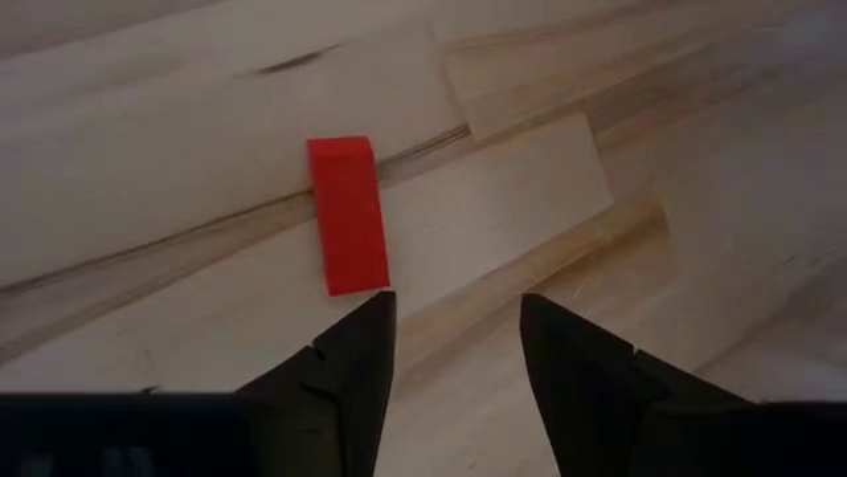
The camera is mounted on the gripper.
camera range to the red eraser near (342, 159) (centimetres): 14
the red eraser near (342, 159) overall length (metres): 0.05
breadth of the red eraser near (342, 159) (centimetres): 2
